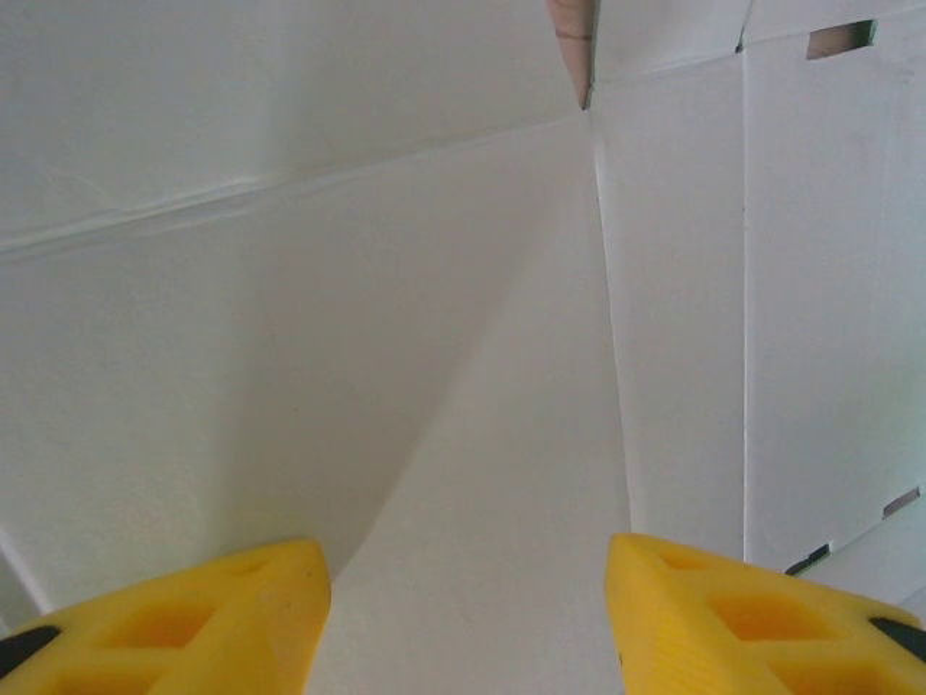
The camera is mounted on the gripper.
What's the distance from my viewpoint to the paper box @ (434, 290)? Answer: 8.5 centimetres.
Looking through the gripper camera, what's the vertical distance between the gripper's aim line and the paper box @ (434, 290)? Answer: Up by 4.3 centimetres.
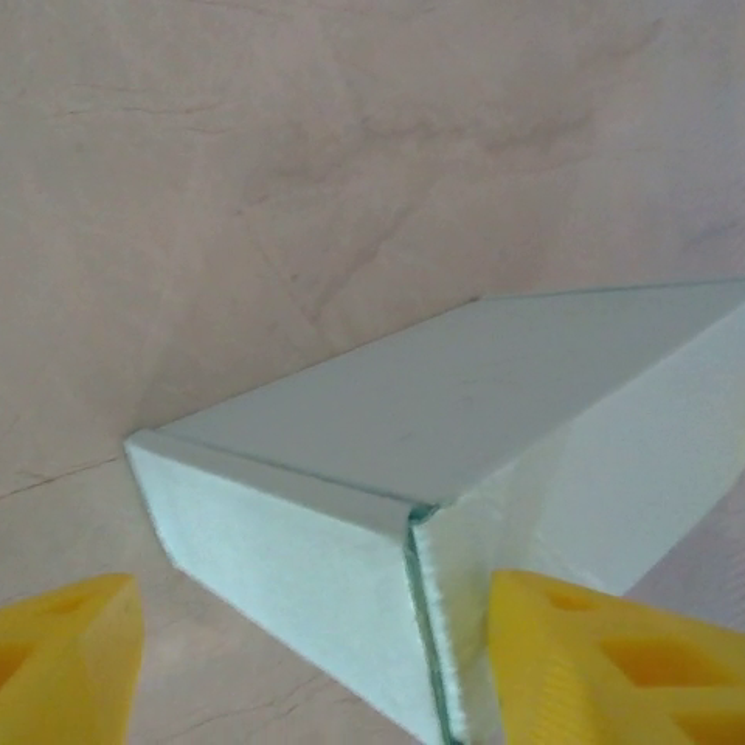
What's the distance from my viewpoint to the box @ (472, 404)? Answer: 12.4 centimetres.
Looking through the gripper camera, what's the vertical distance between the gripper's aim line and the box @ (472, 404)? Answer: Up by 1.2 centimetres.
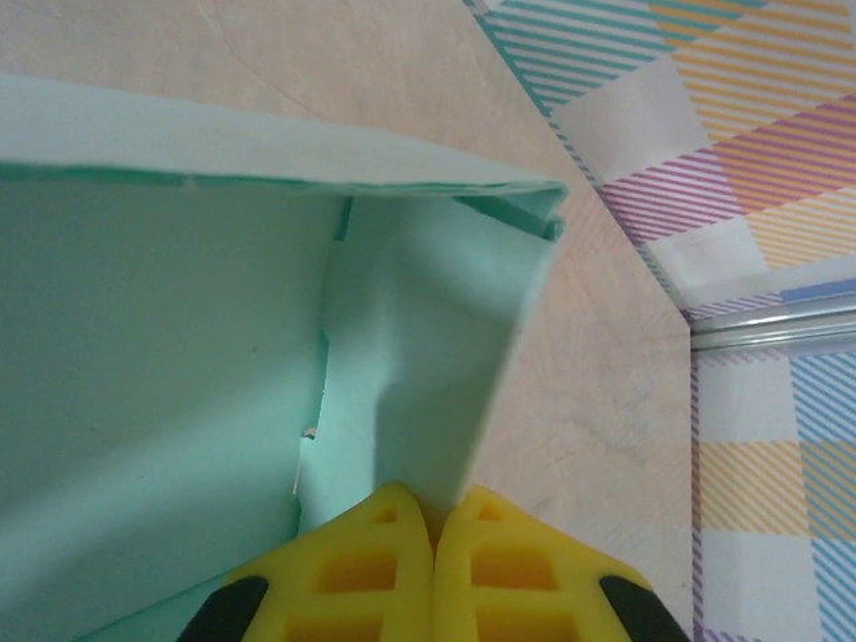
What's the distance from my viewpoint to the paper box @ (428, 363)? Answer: 9.3 centimetres.
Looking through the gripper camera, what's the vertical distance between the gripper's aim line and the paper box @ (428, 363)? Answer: Up by 2.5 centimetres.
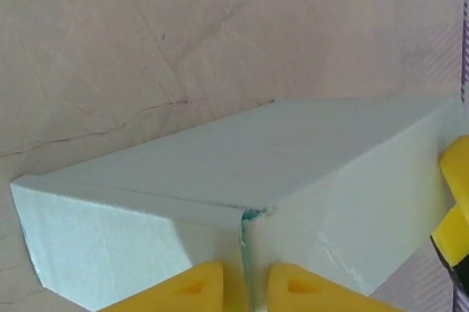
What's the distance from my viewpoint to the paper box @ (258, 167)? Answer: 12.1 centimetres.
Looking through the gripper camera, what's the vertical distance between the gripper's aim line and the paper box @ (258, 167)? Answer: Up by 0.8 centimetres.
